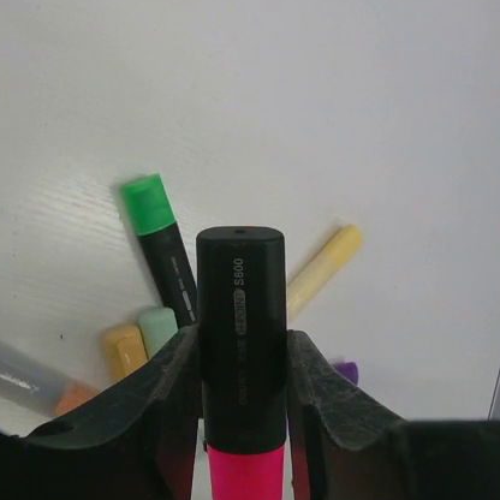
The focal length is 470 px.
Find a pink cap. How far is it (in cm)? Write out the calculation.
Pixel: (248, 482)
Edge pixels: (212, 481), (283, 481)
Span in pixels = 283 − 212 = 71 px
True span ≈ 2.3 cm
Depth = focal length × true span / span in pixels = 470 × 2.3 / 71 = 15.2 cm
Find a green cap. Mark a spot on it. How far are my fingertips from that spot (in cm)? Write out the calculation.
Where the fingertips would meet: pixel (244, 339), depth ≈ 14.9 cm
Green cap: pixel (146, 202), depth ≈ 28.5 cm
Ahead = object depth − fingertip depth = 28.5 − 14.9 = 13.6 cm
Right of the fingertips ≈ -6.5 cm
Down from the fingertips ≈ -6.8 cm
Distance = √(ahead² + right² + down²) = √(13.6² + (-6.5)² + (-6.8)²) = 16.5 cm
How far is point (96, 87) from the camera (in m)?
0.27
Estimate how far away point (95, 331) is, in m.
0.29
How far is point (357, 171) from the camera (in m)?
0.42
